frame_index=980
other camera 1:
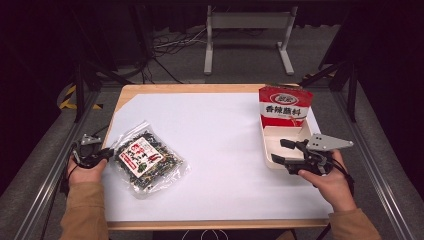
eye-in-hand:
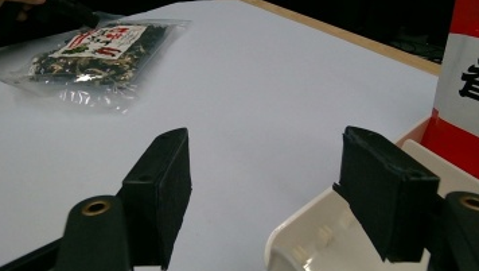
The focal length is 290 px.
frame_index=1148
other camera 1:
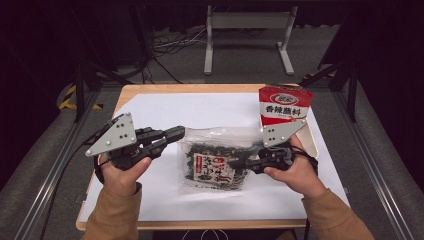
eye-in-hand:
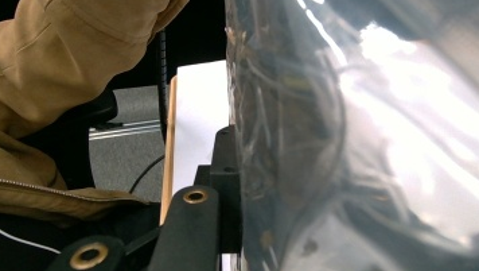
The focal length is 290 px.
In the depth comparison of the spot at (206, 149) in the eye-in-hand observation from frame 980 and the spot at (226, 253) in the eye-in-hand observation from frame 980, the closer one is the spot at (226, 253) in the eye-in-hand observation from frame 980.
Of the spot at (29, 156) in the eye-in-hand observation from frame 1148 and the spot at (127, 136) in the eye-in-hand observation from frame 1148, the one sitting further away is the spot at (127, 136) in the eye-in-hand observation from frame 1148.
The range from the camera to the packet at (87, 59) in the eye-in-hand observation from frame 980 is 15.4in.
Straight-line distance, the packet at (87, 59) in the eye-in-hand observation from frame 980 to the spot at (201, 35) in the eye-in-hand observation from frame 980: 7.2in.
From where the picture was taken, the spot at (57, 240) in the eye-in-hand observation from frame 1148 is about 13.0in away.
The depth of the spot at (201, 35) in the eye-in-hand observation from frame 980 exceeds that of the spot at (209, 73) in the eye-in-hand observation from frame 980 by 3.6in.
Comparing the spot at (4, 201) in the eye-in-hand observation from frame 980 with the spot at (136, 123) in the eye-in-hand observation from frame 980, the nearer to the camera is the spot at (4, 201) in the eye-in-hand observation from frame 980.
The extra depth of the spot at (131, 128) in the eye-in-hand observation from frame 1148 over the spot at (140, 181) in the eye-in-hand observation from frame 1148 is 8.2in.
